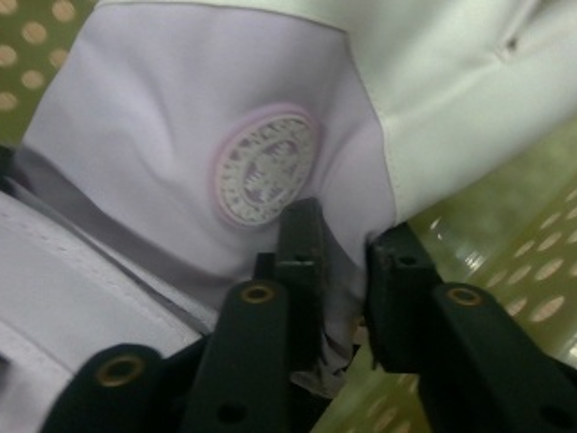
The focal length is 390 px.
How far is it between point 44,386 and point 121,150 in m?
0.053

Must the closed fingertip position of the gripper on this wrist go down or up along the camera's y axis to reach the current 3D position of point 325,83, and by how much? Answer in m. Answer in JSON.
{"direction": "up", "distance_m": 0.038}

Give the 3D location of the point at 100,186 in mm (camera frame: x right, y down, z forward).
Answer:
(-44, -7, 92)

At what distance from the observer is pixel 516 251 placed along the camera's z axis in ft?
0.465

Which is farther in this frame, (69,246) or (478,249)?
(478,249)

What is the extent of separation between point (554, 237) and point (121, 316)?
13.0cm

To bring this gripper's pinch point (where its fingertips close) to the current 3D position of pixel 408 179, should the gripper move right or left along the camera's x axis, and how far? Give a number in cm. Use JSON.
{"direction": "right", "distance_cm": 1.7}

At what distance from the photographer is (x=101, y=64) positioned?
0.085 m

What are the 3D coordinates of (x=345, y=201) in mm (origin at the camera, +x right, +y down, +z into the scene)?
(14, -4, 96)

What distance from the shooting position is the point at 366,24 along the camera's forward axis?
3.41 inches

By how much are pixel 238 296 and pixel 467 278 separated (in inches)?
4.53

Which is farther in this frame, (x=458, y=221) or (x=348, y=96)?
(x=458, y=221)

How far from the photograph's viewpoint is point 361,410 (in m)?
0.139

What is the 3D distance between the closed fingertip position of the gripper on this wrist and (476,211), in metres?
0.081

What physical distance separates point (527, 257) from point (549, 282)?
2.9 cm

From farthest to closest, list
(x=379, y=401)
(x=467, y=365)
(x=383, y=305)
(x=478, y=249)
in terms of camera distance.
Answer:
1. (x=478, y=249)
2. (x=379, y=401)
3. (x=383, y=305)
4. (x=467, y=365)

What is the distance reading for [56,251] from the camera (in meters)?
0.089

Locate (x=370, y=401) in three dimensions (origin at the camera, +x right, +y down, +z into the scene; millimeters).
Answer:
(29, 66, 139)

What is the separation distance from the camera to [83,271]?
9.0cm

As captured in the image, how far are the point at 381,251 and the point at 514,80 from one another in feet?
0.160

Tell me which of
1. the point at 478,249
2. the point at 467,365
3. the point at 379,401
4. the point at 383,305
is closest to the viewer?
the point at 467,365

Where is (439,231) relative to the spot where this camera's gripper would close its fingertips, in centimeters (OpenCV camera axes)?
(5.0, 0.0, 4.7)

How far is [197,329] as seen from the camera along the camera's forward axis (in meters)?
0.087

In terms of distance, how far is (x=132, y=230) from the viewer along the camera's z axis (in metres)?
0.094

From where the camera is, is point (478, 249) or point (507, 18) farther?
point (478, 249)

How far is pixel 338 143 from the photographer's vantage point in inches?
3.82
